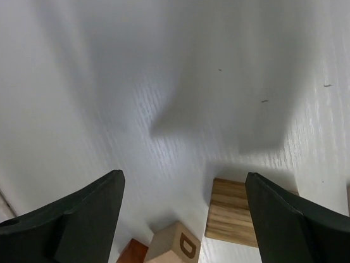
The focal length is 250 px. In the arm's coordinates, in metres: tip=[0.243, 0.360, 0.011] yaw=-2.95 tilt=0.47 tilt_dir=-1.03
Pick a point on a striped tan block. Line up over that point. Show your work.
Striped tan block: at (233, 211)
Where the gripper would land: (189, 157)
Error right in the image ≈ 0.032 m
Error up in the image ≈ -0.021 m
Image right, in the arm's axes = (cos(yaw), sin(yaw)) = (cos(-2.95), sin(-2.95)) = (-0.982, -0.190)
Image up, in the arm's axes = (-sin(yaw), cos(yaw)) = (0.190, -0.982)
Move = error right × image right + error up × image up = 0.032 × (-0.982, -0.190) + (-0.021) × (0.190, -0.982) = (-0.035, 0.015) m
Target = tip + move = (0.243, 0.360) + (-0.035, 0.015) = (0.208, 0.375) m
Distance to move = √((-0.035)² + 0.015²) = 0.038 m
Already lined up (within 0.02 m)? 0.038 ≥ 0.02, so no
